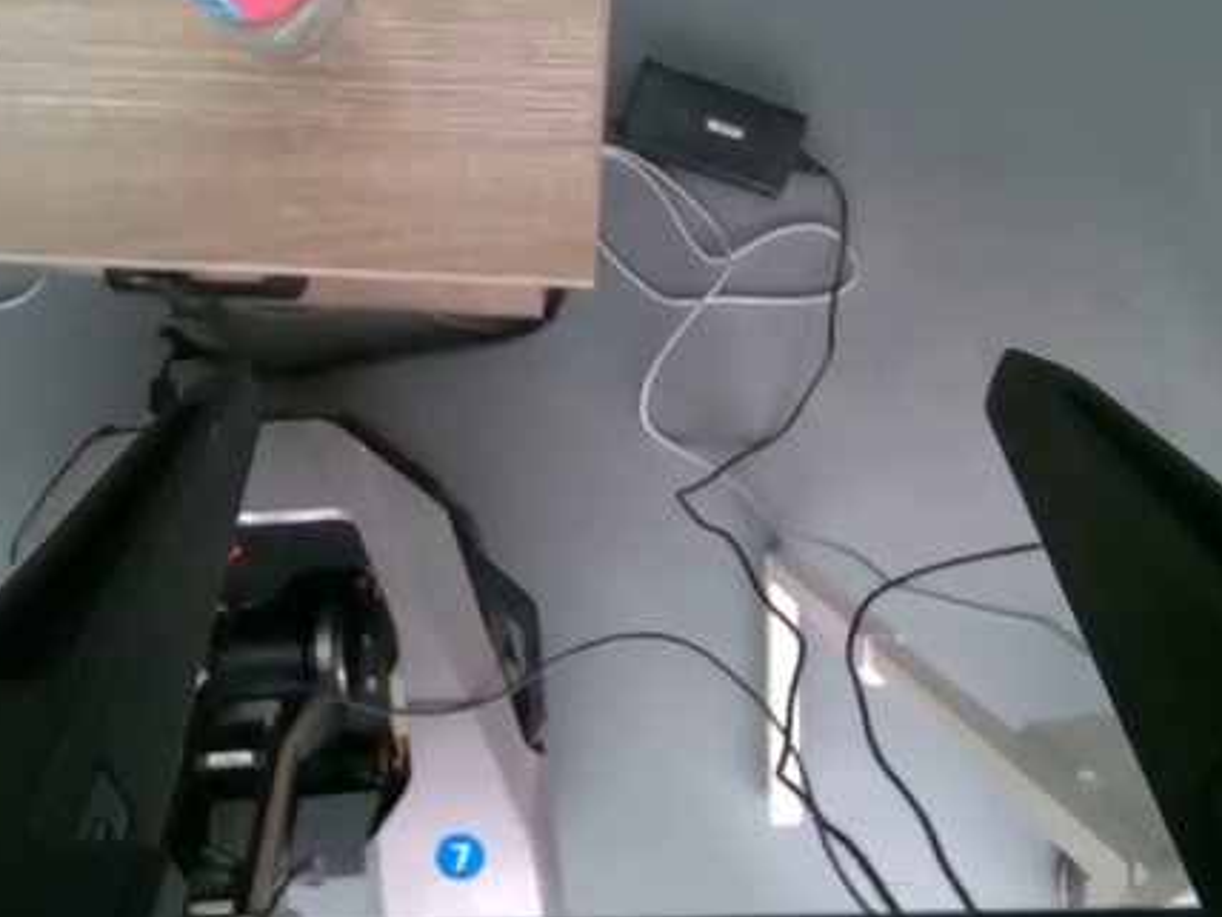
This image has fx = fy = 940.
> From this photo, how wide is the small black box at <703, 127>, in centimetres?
roughly 9.6 centimetres
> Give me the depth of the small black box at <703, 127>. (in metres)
roughly 1.080 metres
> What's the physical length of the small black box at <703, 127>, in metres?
roughly 0.212 metres
